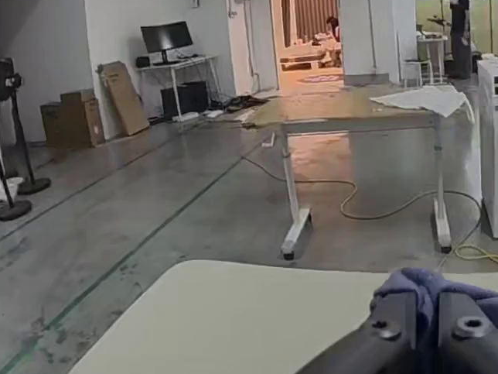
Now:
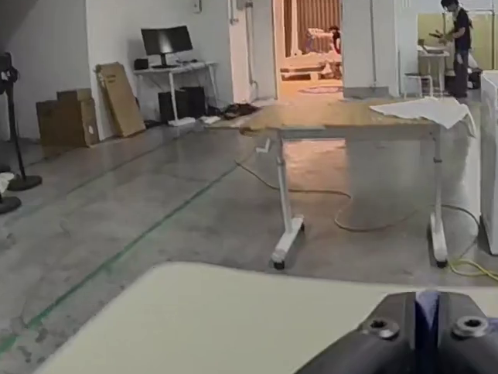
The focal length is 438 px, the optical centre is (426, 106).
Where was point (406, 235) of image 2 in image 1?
[411, 221]
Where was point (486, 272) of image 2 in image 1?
[489, 256]
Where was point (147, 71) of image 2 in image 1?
[149, 69]
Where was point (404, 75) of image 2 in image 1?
[403, 61]
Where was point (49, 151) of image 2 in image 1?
[56, 153]
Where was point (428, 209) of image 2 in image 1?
[431, 195]
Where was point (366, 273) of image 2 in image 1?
[373, 261]
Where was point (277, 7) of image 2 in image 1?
out of view
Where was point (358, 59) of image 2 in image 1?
[357, 46]
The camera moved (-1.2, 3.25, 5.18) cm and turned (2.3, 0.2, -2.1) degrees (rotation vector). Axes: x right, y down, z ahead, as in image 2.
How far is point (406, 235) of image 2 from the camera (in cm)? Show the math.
Match in image 1: (411, 221)
Lens distortion: small
Without the rotation = (411, 221) rotated by (-2.3, -0.2, 2.1) degrees = (405, 239)
Parallax in y = 239 - 235 = 4 px, too small to triangulate
Depth: about 233.8 cm
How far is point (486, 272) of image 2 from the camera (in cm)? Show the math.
Match in image 1: (489, 256)
Lens distortion: too large to triangulate
Depth: about 191.3 cm
